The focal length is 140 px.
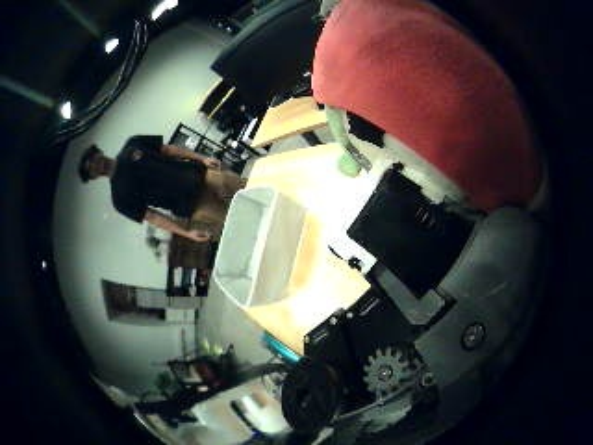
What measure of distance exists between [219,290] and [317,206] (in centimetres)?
234.6

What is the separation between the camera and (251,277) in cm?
54.3

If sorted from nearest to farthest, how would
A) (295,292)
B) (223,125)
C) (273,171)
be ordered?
1. (295,292)
2. (273,171)
3. (223,125)

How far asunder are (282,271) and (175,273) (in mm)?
2463

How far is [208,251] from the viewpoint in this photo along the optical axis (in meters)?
2.153

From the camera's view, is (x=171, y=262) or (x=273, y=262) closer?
(x=273, y=262)

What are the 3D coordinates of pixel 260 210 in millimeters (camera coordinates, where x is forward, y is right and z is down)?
(580, -154, -37)

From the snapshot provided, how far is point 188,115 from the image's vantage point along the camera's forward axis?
1.774m

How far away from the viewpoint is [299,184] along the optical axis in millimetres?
535

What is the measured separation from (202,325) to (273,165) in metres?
3.475

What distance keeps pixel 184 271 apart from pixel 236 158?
2312 millimetres

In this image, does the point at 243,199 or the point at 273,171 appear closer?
the point at 243,199

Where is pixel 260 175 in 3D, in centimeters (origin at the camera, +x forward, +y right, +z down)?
(71.7, -19.5, -23.6)

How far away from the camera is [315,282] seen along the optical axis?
0.394 meters

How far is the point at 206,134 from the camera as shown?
7.246 feet

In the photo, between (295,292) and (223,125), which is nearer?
(295,292)

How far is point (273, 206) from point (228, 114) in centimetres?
295.1

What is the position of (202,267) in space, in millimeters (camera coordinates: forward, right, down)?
(2080, -1646, 858)

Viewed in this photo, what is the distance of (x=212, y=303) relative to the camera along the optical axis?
2027 millimetres

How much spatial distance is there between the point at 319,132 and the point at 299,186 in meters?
1.391

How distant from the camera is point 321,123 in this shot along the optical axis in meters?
0.473

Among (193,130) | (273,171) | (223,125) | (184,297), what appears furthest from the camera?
(223,125)

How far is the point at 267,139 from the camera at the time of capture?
0.660 metres
